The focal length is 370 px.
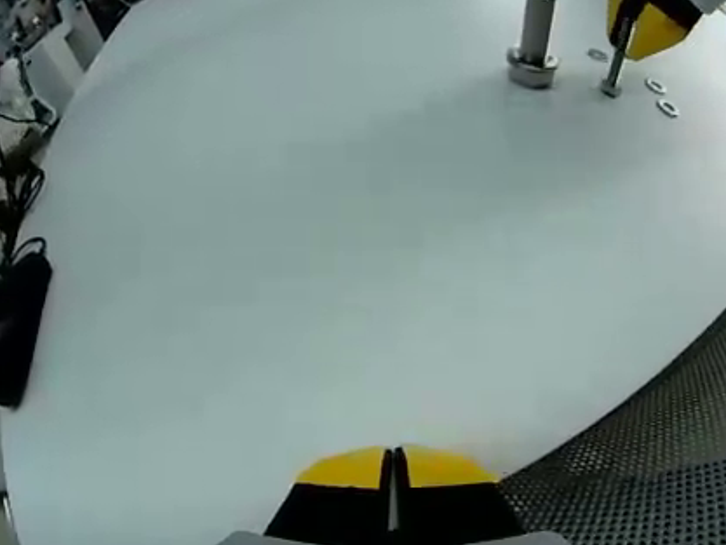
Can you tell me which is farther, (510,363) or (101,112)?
(101,112)

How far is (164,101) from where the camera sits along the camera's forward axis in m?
0.273

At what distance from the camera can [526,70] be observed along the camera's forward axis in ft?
0.640

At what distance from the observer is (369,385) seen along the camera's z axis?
0.135m

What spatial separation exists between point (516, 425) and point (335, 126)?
0.605 feet

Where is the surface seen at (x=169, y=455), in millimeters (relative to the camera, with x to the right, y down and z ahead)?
(-86, 79, 131)

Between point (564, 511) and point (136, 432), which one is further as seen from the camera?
point (136, 432)

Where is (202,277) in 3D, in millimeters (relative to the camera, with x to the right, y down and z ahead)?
(-80, 2, 171)

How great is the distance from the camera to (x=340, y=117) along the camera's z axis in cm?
21.2

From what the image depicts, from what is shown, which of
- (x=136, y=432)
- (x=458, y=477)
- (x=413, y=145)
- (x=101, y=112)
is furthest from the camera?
(x=101, y=112)

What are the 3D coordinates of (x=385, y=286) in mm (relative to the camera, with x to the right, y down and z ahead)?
(9, 6, 154)

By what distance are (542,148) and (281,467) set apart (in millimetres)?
201

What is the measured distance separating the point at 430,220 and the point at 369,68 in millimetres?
144

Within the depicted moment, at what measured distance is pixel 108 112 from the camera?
0.986ft

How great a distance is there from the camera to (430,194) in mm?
173

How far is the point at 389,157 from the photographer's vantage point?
189 mm

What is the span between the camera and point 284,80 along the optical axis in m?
0.246

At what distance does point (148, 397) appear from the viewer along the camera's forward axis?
14.5 cm

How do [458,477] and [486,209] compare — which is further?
[486,209]

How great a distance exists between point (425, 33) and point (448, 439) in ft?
0.961

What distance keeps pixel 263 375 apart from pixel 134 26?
75.2 cm

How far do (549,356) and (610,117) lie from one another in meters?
0.172

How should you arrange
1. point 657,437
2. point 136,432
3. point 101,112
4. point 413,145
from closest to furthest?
point 657,437, point 136,432, point 413,145, point 101,112
